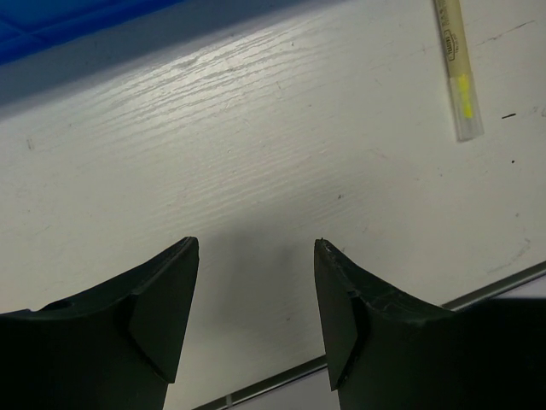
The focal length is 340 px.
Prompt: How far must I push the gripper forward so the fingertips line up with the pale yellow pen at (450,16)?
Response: 4.8 inches forward.

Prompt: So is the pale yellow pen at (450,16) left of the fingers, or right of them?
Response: Pretty sure it's right.

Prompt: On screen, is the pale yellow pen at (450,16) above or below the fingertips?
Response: The pale yellow pen at (450,16) appears above the fingertips in the 2D image.

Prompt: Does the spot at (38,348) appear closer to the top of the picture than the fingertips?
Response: No.

